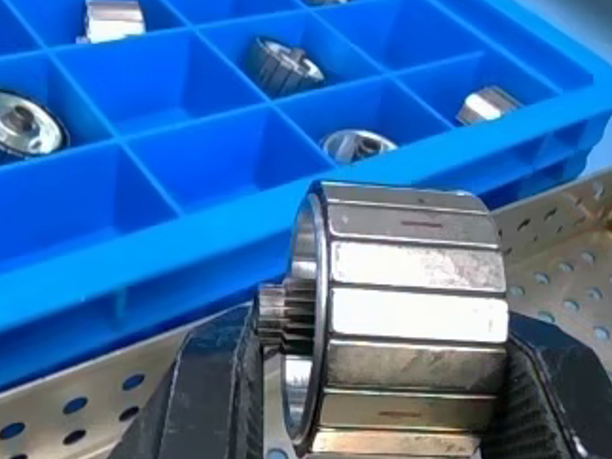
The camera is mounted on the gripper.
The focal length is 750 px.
For this image, determine the depth of the faceted silver roller near (402, 317). Tell me briefly.
Answer: Close to 86 millimeters.
What's the minimum gripper opening that fits around the faceted silver roller near (402, 317)? Tell me briefly.
Answer: My estimate is 31 millimeters.
